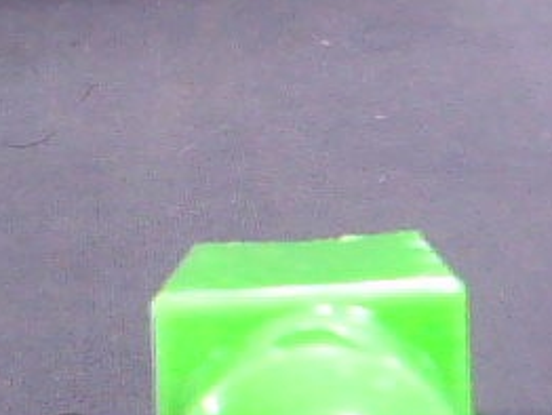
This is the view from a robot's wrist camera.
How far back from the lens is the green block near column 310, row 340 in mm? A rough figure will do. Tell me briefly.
In camera coordinates, the green block near column 310, row 340 has a depth of 96 millimeters.
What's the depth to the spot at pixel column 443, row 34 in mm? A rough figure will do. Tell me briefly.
Measured from the camera, the spot at pixel column 443, row 34 is 873 millimeters away.
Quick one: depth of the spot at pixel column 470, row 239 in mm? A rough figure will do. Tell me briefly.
Looking through the camera, the spot at pixel column 470, row 239 is about 671 millimeters away.
